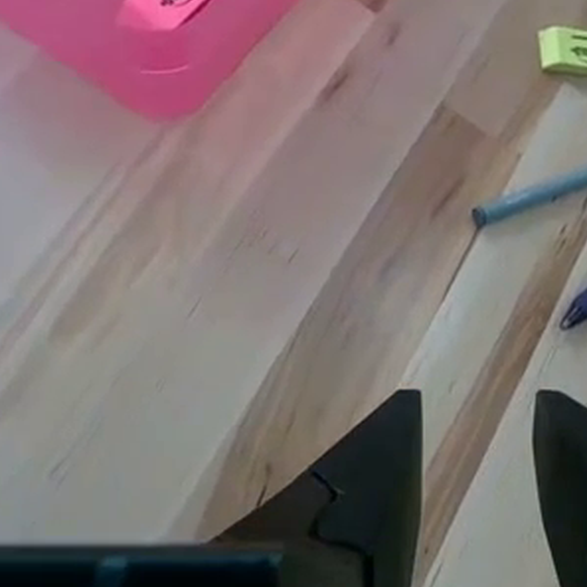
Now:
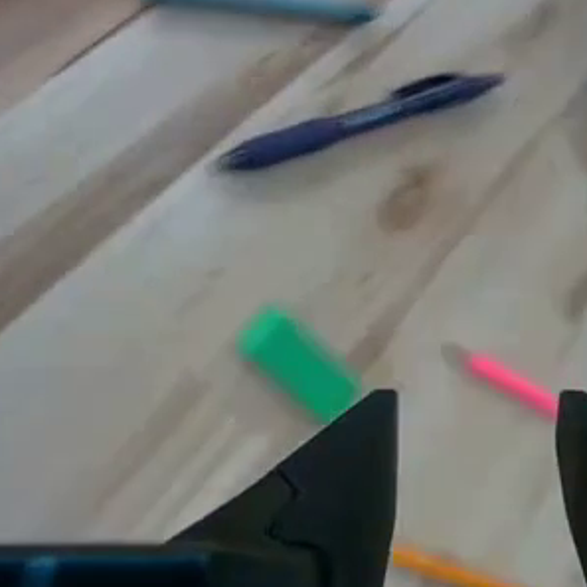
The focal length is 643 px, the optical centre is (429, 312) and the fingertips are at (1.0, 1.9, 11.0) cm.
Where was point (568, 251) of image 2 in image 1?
out of view
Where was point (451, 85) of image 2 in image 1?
out of view
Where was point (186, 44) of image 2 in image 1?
[510, 244]
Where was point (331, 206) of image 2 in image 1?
out of view
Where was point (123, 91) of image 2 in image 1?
[483, 296]
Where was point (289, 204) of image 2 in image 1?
out of view
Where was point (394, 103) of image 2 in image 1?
out of view
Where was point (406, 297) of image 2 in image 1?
out of view
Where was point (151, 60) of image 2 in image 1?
[493, 266]
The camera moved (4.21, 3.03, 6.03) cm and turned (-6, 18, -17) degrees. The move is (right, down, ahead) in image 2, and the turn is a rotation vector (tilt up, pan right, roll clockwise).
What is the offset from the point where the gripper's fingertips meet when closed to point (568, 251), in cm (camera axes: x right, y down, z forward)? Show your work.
Same point in image 1: out of view, so can't triangulate
Depth by eye ≈ 33.2 cm
Right of the camera = (x - centre x) * depth / focal length = (568 - 429) * 33.2 / 643 = 7.2 cm
Down from the camera = (y - centre y) * depth / focal length = (251 - 312) * 33.2 / 643 = -3.1 cm
From the fingertips = (right, down, depth) - fingertips = (7.2, -3.1, 33.2) - (1.0, 1.9, 11.0) = (6.2, -5.0, 22.2) cm
Would the fingertips close on that exact spot? no
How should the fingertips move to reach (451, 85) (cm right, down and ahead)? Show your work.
Same point in image 1: out of view, so can't triangulate
Depth by eye ≈ 27.5 cm
Right of the camera = (x - centre x) * depth / focal length = (451 - 429) * 27.5 / 643 = 0.9 cm
Down from the camera = (y - centre y) * depth / focal length = (85 - 312) * 27.5 / 643 = -9.7 cm
From the fingertips = (right, down, depth) - fingertips = (0.9, -9.7, 27.5) - (1.0, 1.9, 11.0) = (-0.1, -11.6, 16.5) cm
Would the fingertips close on that exact spot? no
